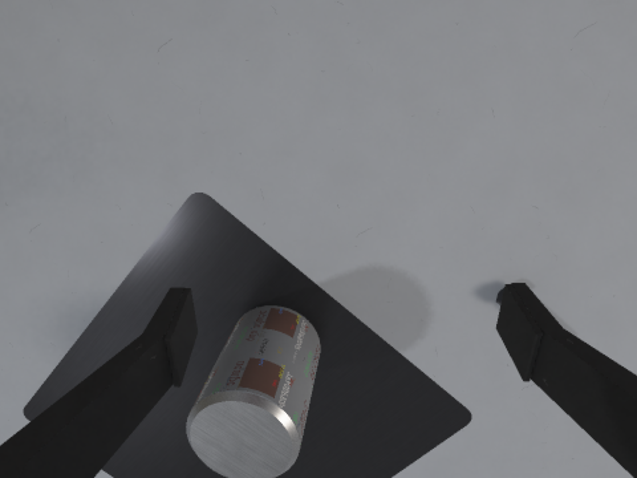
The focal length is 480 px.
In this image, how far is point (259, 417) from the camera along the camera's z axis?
0.293 meters

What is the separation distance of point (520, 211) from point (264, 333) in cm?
20.0

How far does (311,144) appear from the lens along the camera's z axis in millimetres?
336

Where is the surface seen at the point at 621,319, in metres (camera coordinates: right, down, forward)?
(0.225, 0.060, 0.357)

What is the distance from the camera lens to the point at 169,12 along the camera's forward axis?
1.034 feet

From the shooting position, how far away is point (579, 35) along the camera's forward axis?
0.290 meters

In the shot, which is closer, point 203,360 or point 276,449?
point 276,449

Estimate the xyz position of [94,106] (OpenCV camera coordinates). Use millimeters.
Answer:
(-160, -94, 346)

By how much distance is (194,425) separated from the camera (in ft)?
0.993

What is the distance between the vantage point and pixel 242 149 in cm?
34.4

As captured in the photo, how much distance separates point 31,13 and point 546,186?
36.7 cm

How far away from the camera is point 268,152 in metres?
0.343

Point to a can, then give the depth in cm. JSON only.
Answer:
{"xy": [256, 396], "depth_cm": 29.2}

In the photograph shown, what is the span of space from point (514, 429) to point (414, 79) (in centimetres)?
30.0

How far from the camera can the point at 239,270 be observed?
0.382 m

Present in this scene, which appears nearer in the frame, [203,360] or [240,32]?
[240,32]

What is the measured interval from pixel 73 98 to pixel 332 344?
26.9 cm
